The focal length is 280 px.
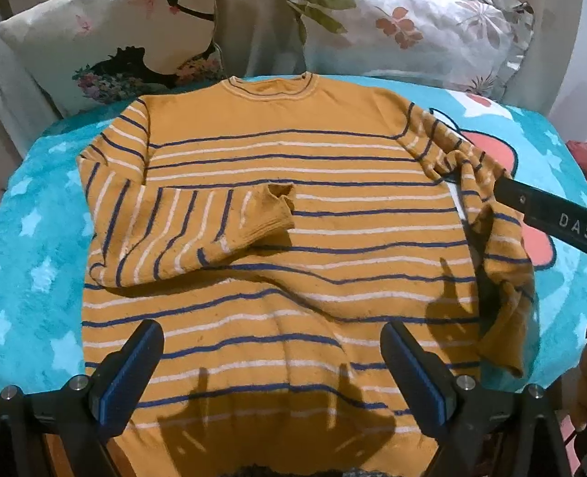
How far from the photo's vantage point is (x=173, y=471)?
16.3cm

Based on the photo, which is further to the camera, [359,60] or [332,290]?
[359,60]

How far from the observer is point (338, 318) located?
22.3cm

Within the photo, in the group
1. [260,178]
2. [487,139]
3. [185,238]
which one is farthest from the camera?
[487,139]

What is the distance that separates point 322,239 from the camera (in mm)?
275

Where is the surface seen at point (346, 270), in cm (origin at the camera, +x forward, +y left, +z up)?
(25.4, -4.9, -2.9)

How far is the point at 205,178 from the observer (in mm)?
318

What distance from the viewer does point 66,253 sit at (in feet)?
0.880

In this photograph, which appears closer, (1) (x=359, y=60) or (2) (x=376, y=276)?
(2) (x=376, y=276)

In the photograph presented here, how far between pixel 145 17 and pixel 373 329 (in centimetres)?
46.7

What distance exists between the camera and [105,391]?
0.198ft

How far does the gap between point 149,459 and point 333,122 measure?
44.3 cm

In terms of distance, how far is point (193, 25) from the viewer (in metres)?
0.314

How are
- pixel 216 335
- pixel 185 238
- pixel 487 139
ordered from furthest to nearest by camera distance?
pixel 487 139 → pixel 185 238 → pixel 216 335

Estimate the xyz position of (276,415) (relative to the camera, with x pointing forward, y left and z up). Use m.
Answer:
(0.189, 0.011, -0.138)

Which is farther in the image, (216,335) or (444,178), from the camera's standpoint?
(444,178)

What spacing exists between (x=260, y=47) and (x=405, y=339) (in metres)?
0.534

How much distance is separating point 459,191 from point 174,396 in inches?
15.31

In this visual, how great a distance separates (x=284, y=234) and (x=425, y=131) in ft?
0.836

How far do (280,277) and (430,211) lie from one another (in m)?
0.188

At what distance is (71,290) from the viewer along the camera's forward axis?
24.6 centimetres

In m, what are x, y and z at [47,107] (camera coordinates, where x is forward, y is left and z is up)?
(0.415, 0.564, 0.312)

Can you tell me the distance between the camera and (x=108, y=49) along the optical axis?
285 mm
